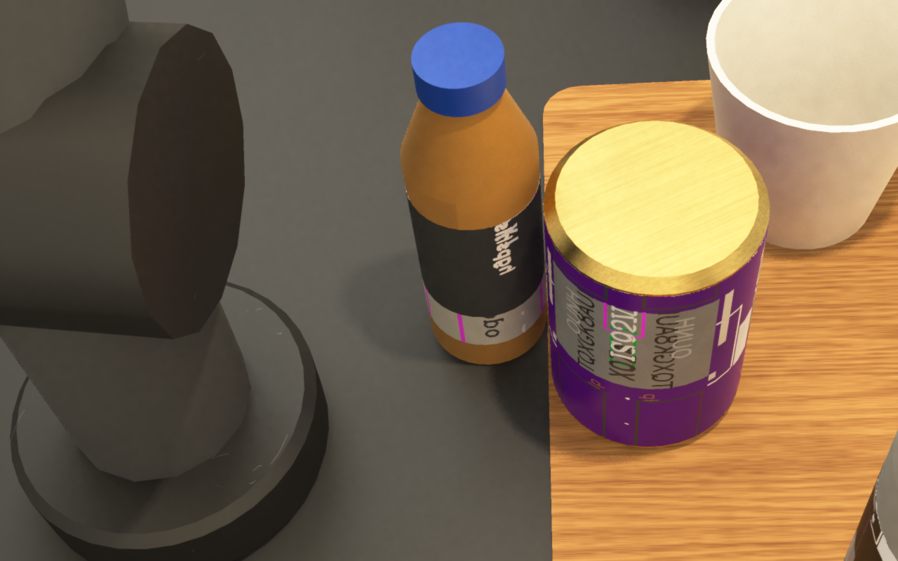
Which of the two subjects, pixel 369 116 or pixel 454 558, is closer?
pixel 454 558

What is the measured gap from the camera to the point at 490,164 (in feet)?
1.369

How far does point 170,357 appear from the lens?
405 mm

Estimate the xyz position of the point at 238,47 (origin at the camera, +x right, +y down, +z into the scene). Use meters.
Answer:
(-0.106, -0.118, 0.633)

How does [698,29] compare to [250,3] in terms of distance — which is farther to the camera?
[250,3]

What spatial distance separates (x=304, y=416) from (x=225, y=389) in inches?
1.39

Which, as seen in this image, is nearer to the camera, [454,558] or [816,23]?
[454,558]

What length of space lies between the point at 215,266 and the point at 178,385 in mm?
55

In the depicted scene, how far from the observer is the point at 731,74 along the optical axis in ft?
1.692

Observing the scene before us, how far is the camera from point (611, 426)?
469 millimetres

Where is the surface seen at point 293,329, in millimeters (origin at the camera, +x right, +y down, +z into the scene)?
(-61, 19, 488)

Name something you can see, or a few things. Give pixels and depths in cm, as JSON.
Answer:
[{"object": "can", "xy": [652, 278], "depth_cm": 39.3}, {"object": "cup", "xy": [813, 85], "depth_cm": 53.8}]

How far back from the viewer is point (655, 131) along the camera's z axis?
0.427 metres

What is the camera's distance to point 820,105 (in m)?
0.544

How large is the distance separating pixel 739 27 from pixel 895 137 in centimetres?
8.2

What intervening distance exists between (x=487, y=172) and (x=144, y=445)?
151 millimetres

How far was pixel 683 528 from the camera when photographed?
0.460 meters

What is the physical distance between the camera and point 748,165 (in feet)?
1.363
